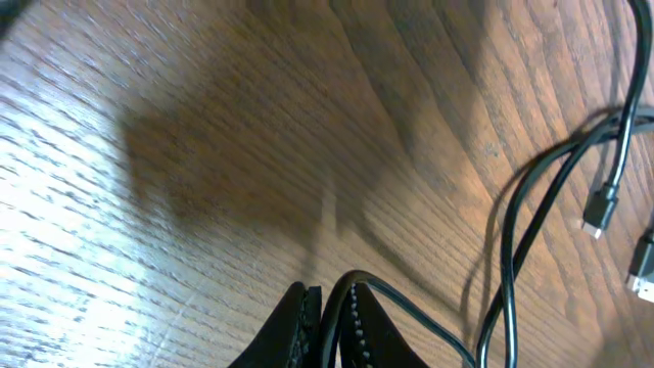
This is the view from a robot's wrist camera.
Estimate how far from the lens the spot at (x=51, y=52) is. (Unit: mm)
Looks like 72 millimetres.

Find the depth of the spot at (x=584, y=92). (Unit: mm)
Looks like 144 millimetres.

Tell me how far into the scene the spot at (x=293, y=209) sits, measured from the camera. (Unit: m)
The depth is 0.108 metres.

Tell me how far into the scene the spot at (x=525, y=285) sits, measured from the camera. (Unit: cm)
The spot at (x=525, y=285) sits about 17.8 centimetres away.

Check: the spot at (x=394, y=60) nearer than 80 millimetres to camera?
no

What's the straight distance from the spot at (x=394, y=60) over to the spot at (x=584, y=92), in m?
Estimated: 0.100 metres.

